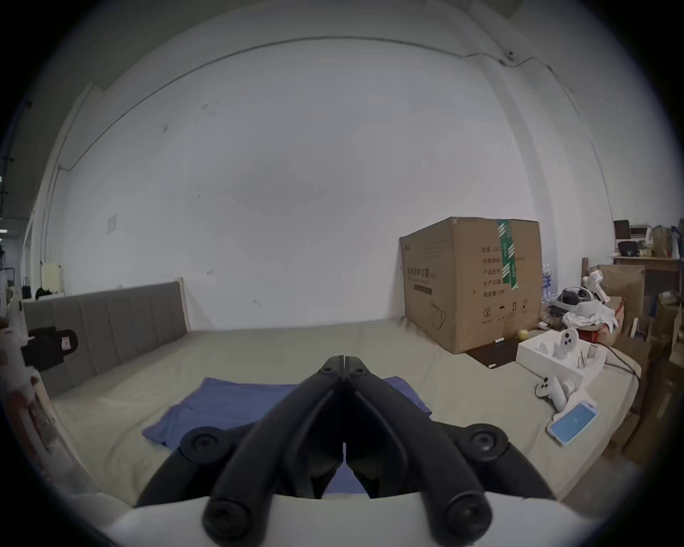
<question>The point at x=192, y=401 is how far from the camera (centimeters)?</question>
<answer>Approximately 40.9 cm</answer>
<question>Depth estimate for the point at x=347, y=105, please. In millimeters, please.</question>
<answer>Approximately 1155 mm</answer>
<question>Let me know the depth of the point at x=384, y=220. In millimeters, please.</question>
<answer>Approximately 1219 mm</answer>
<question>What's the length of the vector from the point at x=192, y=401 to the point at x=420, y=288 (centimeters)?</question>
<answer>Approximately 104.2 cm</answer>
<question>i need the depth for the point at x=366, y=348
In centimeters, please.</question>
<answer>Approximately 80.7 cm</answer>
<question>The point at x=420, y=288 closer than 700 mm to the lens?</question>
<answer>No</answer>
